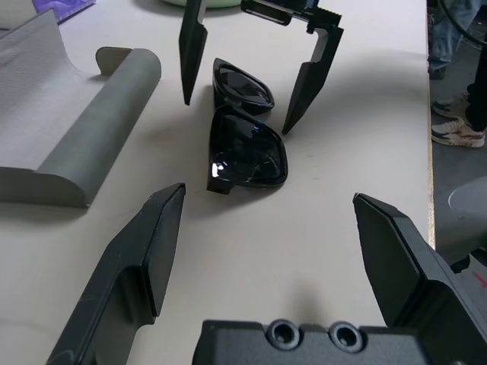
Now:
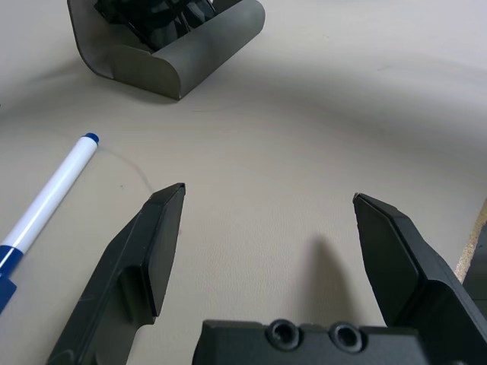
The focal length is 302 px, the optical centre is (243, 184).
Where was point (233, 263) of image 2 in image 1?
out of view
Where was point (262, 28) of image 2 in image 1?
[161, 76]
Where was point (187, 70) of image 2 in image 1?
[87, 172]
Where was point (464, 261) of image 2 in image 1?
hidden
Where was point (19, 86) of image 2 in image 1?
out of view
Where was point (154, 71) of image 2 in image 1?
[45, 186]
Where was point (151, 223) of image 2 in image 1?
on the gripper
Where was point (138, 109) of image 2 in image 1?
[37, 239]
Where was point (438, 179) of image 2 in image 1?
hidden
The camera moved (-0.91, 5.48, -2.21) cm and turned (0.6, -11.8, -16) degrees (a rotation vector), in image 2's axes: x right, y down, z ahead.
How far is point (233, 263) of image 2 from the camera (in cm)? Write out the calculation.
In image 1: out of view, so can't triangulate
Depth ≈ 13.1 cm
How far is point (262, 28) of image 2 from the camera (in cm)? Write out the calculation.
In image 1: (161, 76)
Lens distortion: small
With the camera's turn undone = (161, 76) rotated by (-0.6, 11.8, 16) degrees = (256, 73)
Shift in y = 73 − 28 = 45 px
Pixels from centre = 73 − 184 = -111 px
Depth = (focal length × move down − pixels from centre × move ahead) ÷ shift = (302 × 5.48 − (-111) × (-2.21)) ÷ 45 = (1654.96 − 245.31) ÷ 45 = 1409.65 ÷ 45 = 31.3 cm
